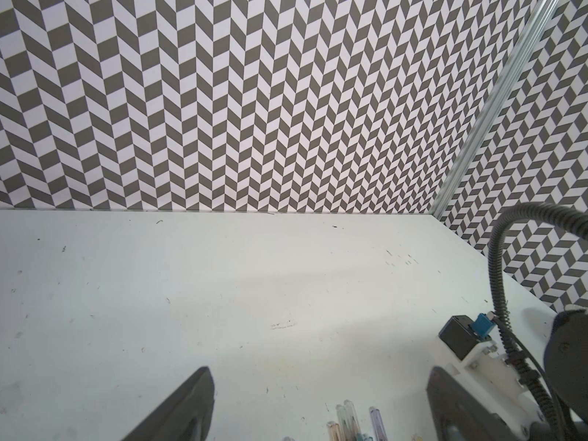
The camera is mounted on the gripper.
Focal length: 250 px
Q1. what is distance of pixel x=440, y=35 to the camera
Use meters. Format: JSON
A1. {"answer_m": 0.53}

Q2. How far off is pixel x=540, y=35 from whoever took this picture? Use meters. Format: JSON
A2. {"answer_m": 0.57}

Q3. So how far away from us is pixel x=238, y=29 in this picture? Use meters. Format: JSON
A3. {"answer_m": 0.42}

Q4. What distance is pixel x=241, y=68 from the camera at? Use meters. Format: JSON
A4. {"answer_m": 0.44}

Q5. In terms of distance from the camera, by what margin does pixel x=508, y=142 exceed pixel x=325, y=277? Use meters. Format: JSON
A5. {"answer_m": 0.19}

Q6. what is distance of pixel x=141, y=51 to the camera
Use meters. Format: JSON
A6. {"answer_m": 0.39}

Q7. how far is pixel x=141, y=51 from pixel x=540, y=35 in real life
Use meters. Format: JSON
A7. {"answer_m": 0.84}

